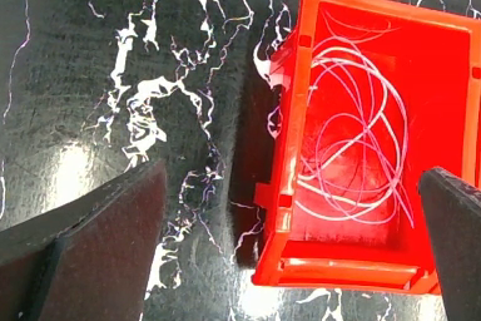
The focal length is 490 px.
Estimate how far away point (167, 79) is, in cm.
32.9
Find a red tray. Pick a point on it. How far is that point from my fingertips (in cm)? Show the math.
Where the fingertips would meet: pixel (296, 178), depth: about 14.9 cm
Red tray: pixel (427, 50), depth: about 34.2 cm
Ahead = object depth - fingertip depth = 34.2 - 14.9 = 19.3 cm
Right of the fingertips: about 9.0 cm
Down from the fingertips: about -6.4 cm
Total distance = sqrt(ahead^2 + right^2 + down^2) = sqrt(19.3^2 + 9.0^2 + (-6.4)^2) = 22.2 cm
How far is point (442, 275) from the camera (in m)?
0.130
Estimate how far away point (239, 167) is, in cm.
33.6
